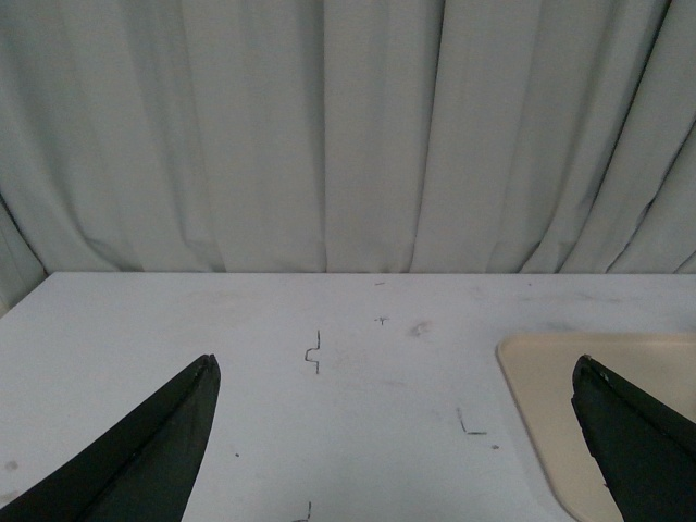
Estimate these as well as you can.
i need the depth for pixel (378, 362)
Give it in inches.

About 18.6 inches from the camera.

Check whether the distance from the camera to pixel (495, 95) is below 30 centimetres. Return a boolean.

False

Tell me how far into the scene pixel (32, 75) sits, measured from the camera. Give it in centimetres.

Maybe 46.1 centimetres.

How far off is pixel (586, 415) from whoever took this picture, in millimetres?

95 millimetres, roughly.

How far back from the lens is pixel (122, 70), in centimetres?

About 44.4 centimetres from the camera.

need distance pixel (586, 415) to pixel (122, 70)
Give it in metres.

My estimate is 0.509 metres.

